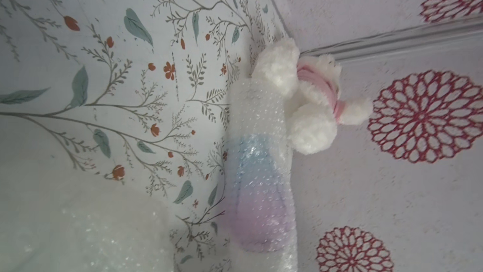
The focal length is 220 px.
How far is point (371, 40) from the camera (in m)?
0.548
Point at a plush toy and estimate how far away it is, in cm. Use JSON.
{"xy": [306, 77], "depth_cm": 42.3}
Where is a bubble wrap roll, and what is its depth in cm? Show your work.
Pixel: (260, 224)
Endpoints: (226, 183), (289, 179)
Size in pixels = sqrt((289 - 226)^2 + (183 - 179)^2) = 63 px
Actual size: about 8.9 cm
Distance = focal length * actual size / size in pixels = 220 * 8.9 / 63 = 31.1 cm
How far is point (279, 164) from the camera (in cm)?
30.0
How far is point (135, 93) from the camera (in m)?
0.191
